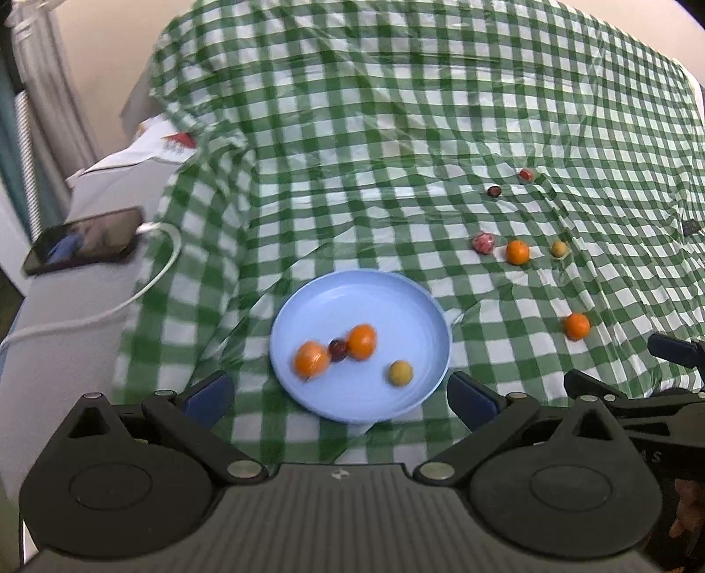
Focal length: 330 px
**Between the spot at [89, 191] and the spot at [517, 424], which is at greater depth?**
The spot at [89, 191] is further.

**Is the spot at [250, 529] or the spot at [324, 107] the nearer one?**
I'd say the spot at [250, 529].

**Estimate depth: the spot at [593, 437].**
It's about 6.7 cm away.

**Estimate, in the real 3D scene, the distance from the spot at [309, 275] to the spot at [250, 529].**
41.5 cm

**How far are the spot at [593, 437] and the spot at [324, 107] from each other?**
About 64.4 cm.

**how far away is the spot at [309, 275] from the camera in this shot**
Maybe 45.1 cm.

